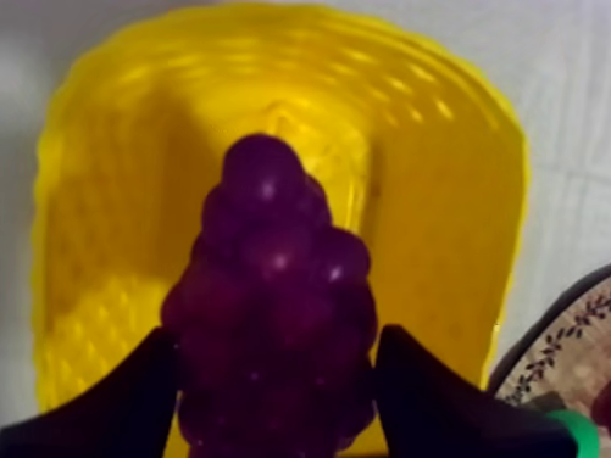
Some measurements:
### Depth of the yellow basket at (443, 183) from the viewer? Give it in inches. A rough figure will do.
~9 in

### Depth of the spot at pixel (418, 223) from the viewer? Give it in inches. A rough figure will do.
~10 in

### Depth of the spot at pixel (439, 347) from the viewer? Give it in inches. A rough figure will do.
~9 in

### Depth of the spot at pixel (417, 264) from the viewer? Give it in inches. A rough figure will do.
~10 in

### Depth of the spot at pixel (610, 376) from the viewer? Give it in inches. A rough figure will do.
~13 in

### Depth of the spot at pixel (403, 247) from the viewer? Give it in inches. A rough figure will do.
~10 in

